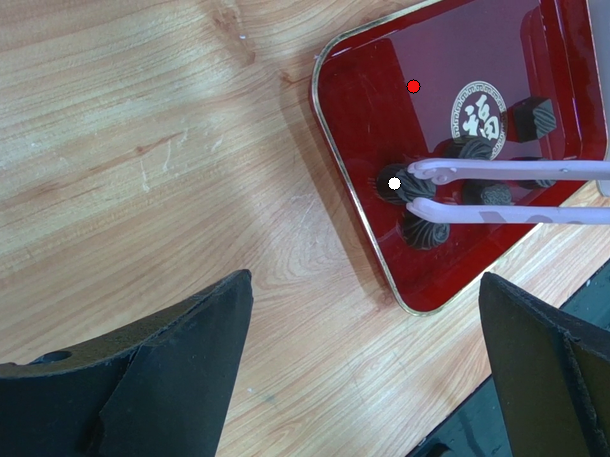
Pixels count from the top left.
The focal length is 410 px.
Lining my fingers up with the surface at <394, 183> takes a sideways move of 0.015 m to the right.
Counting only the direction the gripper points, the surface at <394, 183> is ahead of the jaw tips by 0.088 m.
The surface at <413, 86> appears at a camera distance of 0.246 m.
